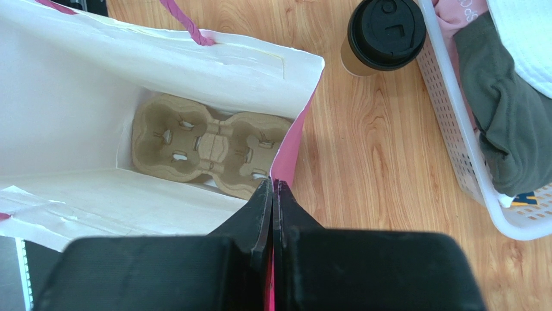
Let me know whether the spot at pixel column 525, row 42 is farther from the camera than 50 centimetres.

no

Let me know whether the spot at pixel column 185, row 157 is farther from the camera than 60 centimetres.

no

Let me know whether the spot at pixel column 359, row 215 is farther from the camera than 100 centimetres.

no

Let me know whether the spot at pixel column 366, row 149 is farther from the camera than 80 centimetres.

no

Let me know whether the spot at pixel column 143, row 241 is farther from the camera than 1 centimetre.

yes

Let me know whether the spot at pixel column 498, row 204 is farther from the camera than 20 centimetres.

yes

